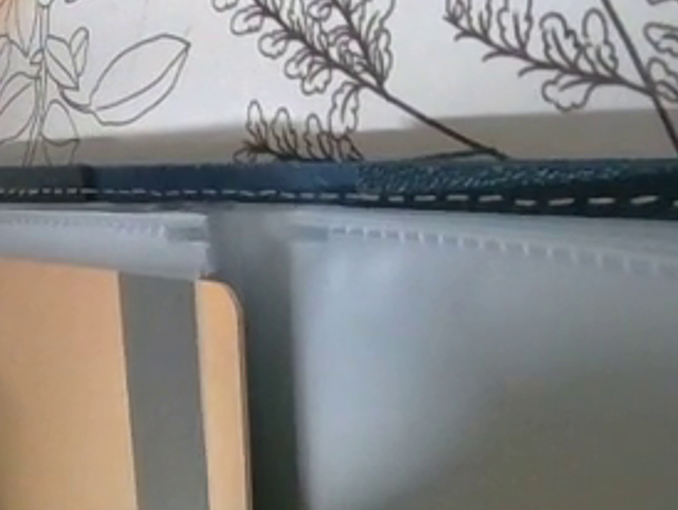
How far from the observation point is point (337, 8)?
0.092 m

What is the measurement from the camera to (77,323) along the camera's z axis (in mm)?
107

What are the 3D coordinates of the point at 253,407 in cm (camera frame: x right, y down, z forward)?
(-0.9, 1.5, 9.6)

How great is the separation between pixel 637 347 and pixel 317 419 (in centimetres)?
3.2

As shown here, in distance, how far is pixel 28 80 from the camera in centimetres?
13.0

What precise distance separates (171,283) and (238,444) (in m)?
0.017

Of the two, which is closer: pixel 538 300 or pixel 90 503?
pixel 538 300

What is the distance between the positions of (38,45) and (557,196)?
0.081 m

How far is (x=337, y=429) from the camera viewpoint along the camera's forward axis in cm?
8.8

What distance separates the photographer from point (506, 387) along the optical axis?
7.6cm

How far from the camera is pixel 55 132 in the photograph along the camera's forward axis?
12.7 cm

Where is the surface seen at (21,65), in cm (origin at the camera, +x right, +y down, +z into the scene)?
(-4.4, -2.6, 13.1)

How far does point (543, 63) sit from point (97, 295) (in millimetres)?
53

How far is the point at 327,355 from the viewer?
3.47 inches

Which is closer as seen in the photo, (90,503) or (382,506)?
(382,506)

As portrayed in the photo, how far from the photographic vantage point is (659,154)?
7.2 centimetres

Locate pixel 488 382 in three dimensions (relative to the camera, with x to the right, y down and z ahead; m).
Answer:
(0.011, 0.010, 0.077)

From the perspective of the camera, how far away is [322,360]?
89 mm

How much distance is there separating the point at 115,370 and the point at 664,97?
61 mm

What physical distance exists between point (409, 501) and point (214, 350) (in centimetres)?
2.3

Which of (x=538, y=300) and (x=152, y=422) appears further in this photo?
(x=152, y=422)
